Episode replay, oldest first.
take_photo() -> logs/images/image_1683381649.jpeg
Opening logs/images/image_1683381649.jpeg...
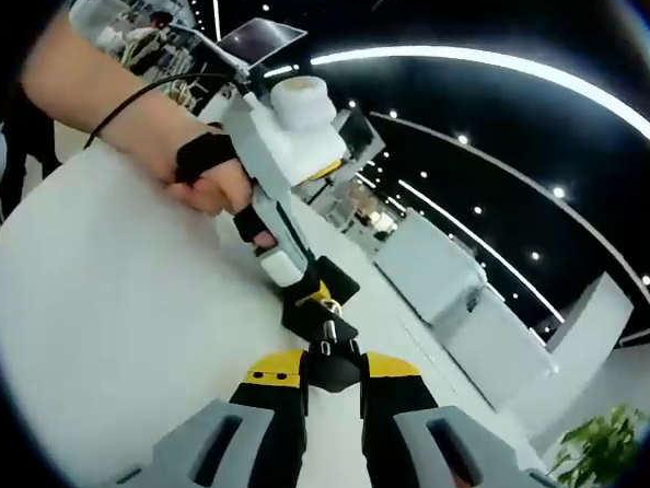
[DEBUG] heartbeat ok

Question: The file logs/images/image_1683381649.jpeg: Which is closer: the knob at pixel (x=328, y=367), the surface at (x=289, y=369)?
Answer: the surface at (x=289, y=369)

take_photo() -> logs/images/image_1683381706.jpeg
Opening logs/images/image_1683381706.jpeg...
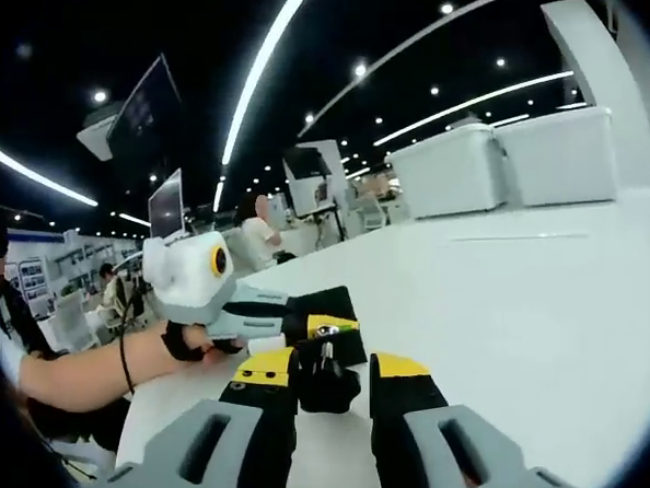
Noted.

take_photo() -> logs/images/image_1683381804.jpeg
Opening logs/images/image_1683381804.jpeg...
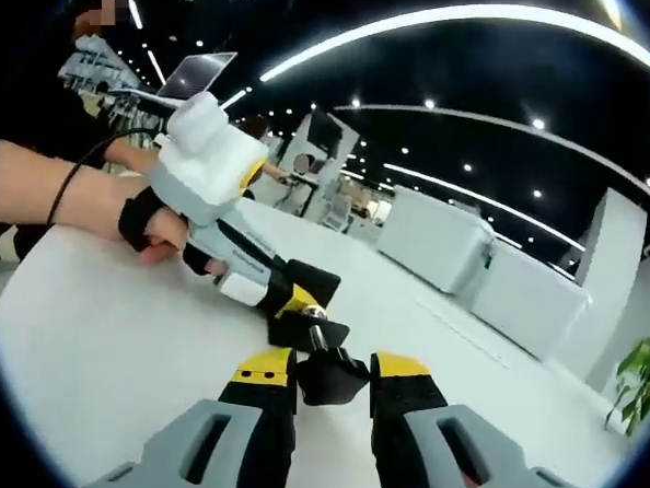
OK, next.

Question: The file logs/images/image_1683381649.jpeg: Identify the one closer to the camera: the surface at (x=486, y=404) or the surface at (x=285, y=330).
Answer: the surface at (x=285, y=330)

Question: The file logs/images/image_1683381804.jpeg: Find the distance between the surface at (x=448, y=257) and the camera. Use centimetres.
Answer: 69.7 centimetres

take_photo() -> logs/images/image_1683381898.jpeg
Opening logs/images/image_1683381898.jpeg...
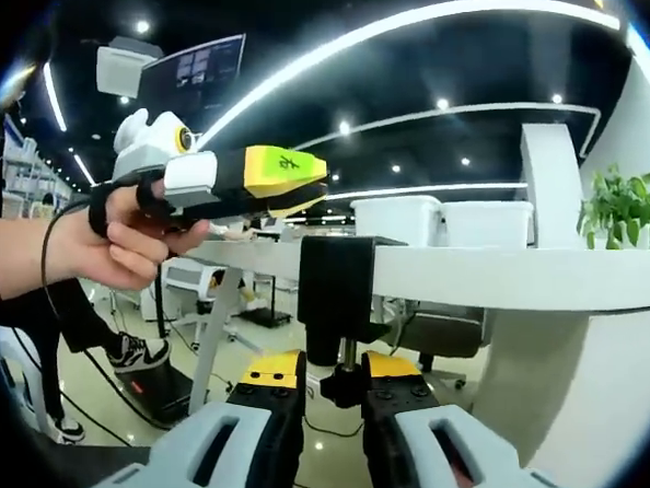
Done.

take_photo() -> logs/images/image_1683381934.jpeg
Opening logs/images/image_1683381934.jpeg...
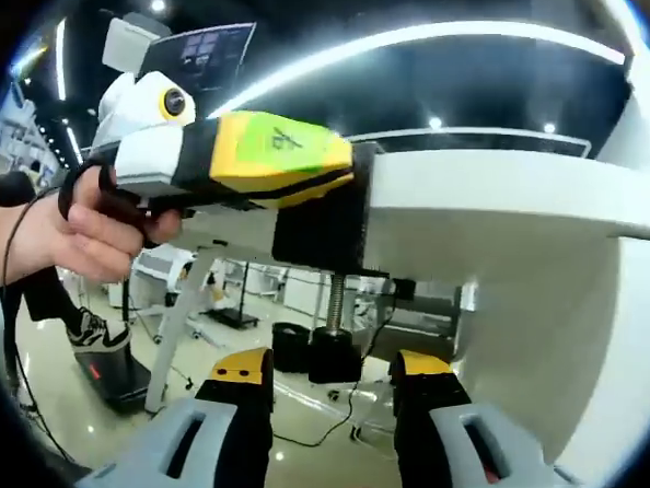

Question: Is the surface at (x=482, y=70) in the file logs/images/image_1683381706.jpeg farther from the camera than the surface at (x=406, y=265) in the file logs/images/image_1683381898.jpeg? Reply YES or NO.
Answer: YES

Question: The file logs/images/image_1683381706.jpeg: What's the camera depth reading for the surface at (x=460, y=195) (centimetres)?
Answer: 66.4 centimetres

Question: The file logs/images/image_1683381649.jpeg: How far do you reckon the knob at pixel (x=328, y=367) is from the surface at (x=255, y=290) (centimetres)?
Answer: 8.9 centimetres

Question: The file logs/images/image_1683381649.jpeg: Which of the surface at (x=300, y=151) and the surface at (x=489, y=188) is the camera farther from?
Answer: the surface at (x=489, y=188)

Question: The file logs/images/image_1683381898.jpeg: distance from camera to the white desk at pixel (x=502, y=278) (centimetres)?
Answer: 6.9 centimetres

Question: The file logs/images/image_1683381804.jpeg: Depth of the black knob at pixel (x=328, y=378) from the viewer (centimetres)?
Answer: 9.8 centimetres

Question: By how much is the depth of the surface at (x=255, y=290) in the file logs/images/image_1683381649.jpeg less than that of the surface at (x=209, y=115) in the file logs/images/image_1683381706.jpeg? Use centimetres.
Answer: 252.6 centimetres

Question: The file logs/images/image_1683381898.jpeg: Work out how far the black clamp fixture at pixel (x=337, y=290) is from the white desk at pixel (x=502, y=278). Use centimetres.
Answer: 8.0 centimetres

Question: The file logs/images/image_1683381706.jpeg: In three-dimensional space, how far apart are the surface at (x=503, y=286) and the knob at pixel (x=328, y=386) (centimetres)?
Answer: 21.7 centimetres

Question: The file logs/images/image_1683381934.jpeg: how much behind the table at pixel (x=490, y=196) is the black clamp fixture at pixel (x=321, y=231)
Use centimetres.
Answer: 3.3 centimetres

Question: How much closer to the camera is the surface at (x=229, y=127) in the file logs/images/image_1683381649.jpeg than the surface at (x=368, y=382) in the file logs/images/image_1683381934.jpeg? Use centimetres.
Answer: 98.4 centimetres

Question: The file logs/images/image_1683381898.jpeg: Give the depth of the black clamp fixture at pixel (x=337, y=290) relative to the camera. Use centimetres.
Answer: 11.8 centimetres

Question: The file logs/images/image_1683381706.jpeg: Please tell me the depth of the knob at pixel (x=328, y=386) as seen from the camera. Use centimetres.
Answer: 9.5 centimetres

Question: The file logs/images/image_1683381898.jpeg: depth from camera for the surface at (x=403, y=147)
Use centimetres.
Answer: 386.8 centimetres

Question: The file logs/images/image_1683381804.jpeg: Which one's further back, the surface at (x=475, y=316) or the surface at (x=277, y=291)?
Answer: the surface at (x=475, y=316)

